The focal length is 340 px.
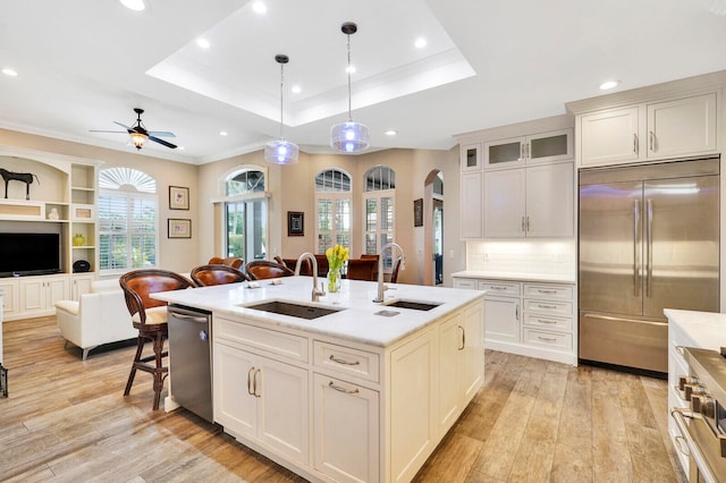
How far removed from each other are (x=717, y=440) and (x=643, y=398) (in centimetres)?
219

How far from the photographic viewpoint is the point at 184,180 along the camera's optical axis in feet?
26.4

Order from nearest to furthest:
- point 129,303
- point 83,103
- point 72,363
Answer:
1. point 129,303
2. point 72,363
3. point 83,103

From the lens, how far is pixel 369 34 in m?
2.94

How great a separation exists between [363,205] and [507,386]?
5.12 m

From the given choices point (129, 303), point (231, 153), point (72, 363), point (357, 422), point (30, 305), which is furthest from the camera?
point (231, 153)

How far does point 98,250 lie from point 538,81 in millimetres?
7604

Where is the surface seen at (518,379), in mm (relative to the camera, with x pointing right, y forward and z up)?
(1506, 3258, -1330)

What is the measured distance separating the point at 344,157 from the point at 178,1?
5346 mm

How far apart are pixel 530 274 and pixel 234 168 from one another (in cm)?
625

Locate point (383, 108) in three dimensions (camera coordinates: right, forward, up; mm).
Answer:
(236, 3789, 1496)

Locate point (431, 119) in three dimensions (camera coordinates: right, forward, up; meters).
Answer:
(0.83, 4.06, 1.47)

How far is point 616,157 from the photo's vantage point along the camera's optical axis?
3365mm

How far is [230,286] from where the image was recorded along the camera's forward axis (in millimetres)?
3064

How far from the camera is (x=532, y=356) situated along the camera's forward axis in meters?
3.84

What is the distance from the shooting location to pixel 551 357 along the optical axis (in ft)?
12.3

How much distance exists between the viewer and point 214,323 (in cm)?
222

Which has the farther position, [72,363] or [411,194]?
[411,194]

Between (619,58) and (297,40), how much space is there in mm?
2671

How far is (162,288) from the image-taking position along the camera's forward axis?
9.88 feet

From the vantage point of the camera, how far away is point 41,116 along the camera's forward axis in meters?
5.32

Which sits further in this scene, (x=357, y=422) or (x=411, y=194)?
(x=411, y=194)
